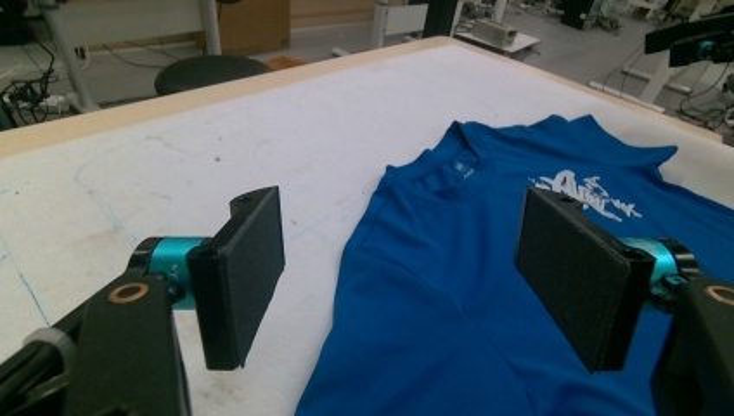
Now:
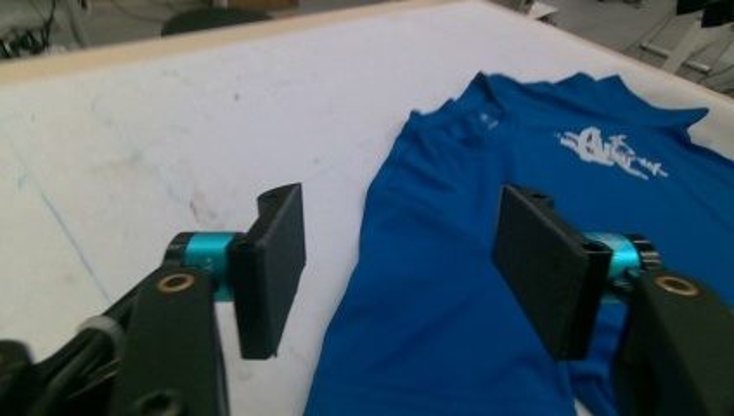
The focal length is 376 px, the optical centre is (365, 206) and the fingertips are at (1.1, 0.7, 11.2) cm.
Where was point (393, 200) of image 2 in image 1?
[368, 261]
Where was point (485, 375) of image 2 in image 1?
out of view
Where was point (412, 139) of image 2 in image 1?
[388, 195]
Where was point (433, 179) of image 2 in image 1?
[408, 236]
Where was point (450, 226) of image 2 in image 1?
[424, 286]
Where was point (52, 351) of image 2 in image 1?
out of view
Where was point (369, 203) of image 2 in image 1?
[344, 265]
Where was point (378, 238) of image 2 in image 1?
[352, 302]
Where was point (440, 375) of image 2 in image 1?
out of view
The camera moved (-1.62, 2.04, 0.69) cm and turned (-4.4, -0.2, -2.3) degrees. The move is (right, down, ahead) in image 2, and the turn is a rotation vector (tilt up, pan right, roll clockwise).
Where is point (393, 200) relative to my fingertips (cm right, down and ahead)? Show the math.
Match in image 1: (368, 261)
Lens distortion: small
Without the rotation = (368, 261) rotated by (4.4, 0.2, 2.3) degrees = (368, 232)
Disparity in y = 232 − 200 = 32 px
Pixels from centre = 232 − 206 = 26 px
Depth = (focal length × move down − pixels from centre × move ahead) ÷ disparity = (376 × 2.04 − 26 × 0.69) ÷ 32 = (767.04 − 17.94) ÷ 32 = 749.1 ÷ 32 = 23.4 cm
Right of the camera = (x − centre x) × depth ÷ focal length = (393 − 365) × 23.4 ÷ 376 = 1.7 cm
Down from the camera = (y − centre y) × depth ÷ focal length = (200 − 206) × 23.4 ÷ 376 = -0.4 cm
From the fingertips = (right, down, depth) − fingertips = (1.7, -0.4, 23.4) − (1.1, 0.7, 11.2) = (0.6, -1.1, 12.2) cm
Between the fingers? no
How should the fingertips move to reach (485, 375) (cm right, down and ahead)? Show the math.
Match in image 1: out of view, so can't triangulate
Depth by eye ≈ 16.8 cm
Right of the camera = (x − centre x) × depth ÷ focal length = (485 − 365) × 16.8 ÷ 376 = 5.4 cm
Down from the camera = (y − centre y) × depth ÷ focal length = (375 − 206) × 16.8 ÷ 376 = 7.6 cm
From the fingertips = (right, down, depth) − fingertips = (5.4, 7.6, 16.8) − (1.1, 0.7, 11.2) = (4.3, 6.9, 5.6) cm
Between the fingers? no
